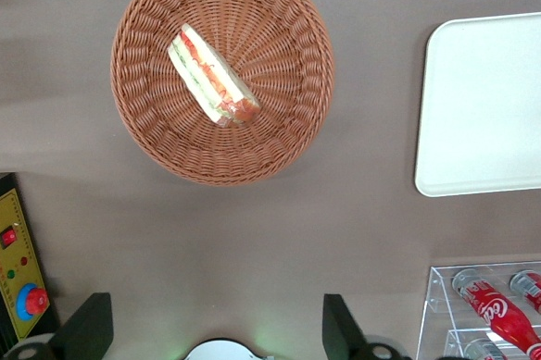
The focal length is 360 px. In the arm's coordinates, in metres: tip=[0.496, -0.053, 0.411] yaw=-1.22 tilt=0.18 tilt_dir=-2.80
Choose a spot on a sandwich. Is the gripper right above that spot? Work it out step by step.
Sandwich: at (212, 76)
Where the gripper would land: (237, 130)
Gap right in the picture ≈ -0.026 m
Gap up in the picture ≈ 0.083 m
Picture right, in the arm's axes = (cos(yaw), sin(yaw)) = (cos(-1.22), sin(-1.22)) = (0.344, -0.939)
Picture up, in the arm's axes = (-sin(yaw), cos(yaw)) = (0.939, 0.344)
Move = gap right × picture right + gap up × picture up = -0.026 × (0.344, -0.939) + 0.083 × (0.939, 0.344) = (0.069, 0.053) m
New position = tip + move = (0.496, -0.053) + (0.069, 0.053) = (0.565, 0.000) m
Distance to move = √(0.069² + 0.053²) = 0.087 m
Lined up (within 0.02 m)? 0.087 ≥ 0.02, so no
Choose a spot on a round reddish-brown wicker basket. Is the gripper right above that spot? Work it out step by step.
Round reddish-brown wicker basket: at (291, 133)
Where the gripper would land: (237, 130)
Gap right in the picture ≈ 0.078 m
Gap up in the picture ≈ -0.001 m
Picture right, in the arm's axes = (cos(yaw), sin(yaw)) = (cos(-1.22), sin(-1.22)) = (0.344, -0.939)
Picture up, in the arm's axes = (-sin(yaw), cos(yaw)) = (0.939, 0.344)
Move = gap right × picture right + gap up × picture up = 0.078 × (0.344, -0.939) + (-0.001) × (0.939, 0.344) = (0.026, -0.074) m
New position = tip + move = (0.496, -0.053) + (0.026, -0.074) = (0.522, -0.127) m
Distance to move = √(0.026² + (-0.074)²) = 0.078 m
Lined up (within 0.02 m)? 0.078 ≥ 0.02, so no
